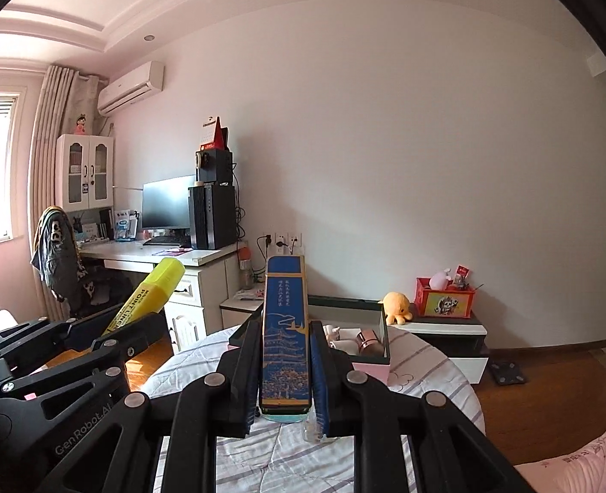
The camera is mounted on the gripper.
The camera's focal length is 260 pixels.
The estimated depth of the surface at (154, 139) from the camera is 182 cm.
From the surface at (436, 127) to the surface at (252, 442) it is 170 cm.
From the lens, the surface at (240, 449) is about 25 cm away.
